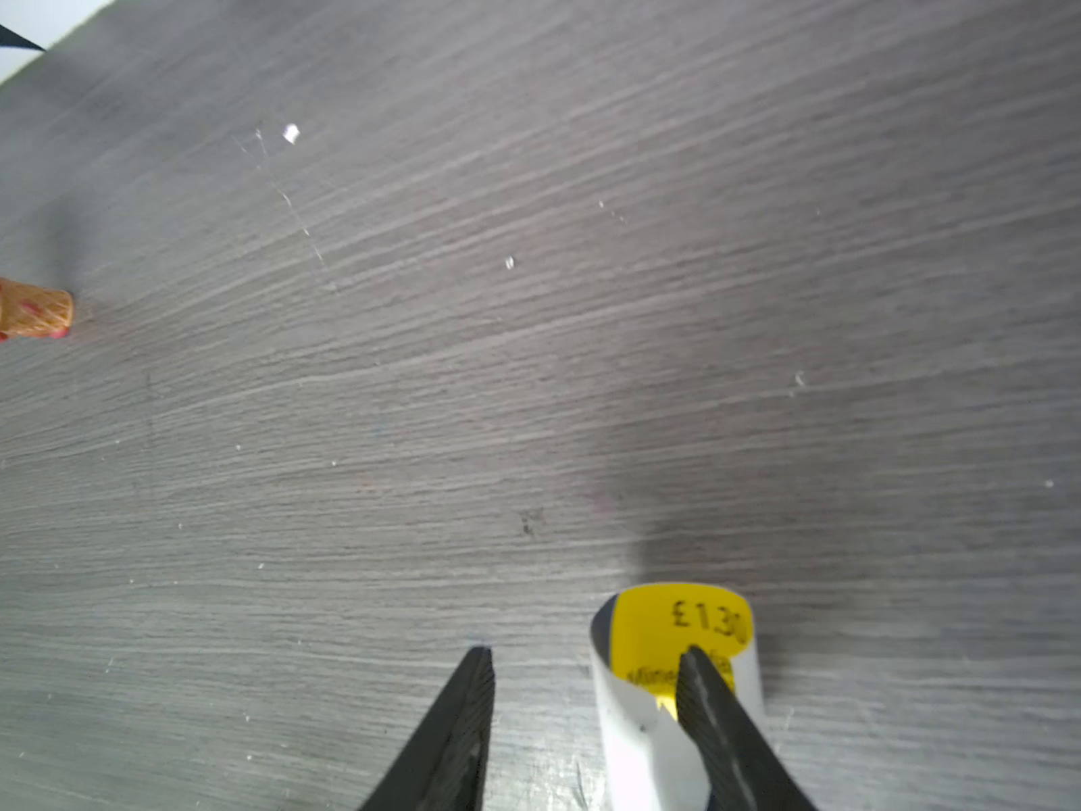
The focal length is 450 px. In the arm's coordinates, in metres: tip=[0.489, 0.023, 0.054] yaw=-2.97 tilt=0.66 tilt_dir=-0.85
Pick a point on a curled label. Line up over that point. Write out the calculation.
Curled label: at (668, 618)
Spot straight below the gripper: (595, 667)
Gap right in the picture ≈ 0.014 m
Gap up in the picture ≈ 0.009 m
Picture right, in the arm's axes = (cos(yaw), sin(yaw)) = (cos(-2.97), sin(-2.97)) = (-0.985, -0.171)
Picture up, in the arm's axes = (-sin(yaw), cos(yaw)) = (0.171, -0.985)
Move = gap right × picture right + gap up × picture up = 0.014 × (-0.985, -0.171) + 0.009 × (0.171, -0.985) = (-0.012, -0.011) m
New position = tip + move = (0.489, 0.023) + (-0.012, -0.011) = (0.477, 0.012) m
Distance to move = √((-0.012)² + (-0.011)²) = 0.016 m
Already lined up (within 0.02 m)? 0.016 < 0.02, so yes
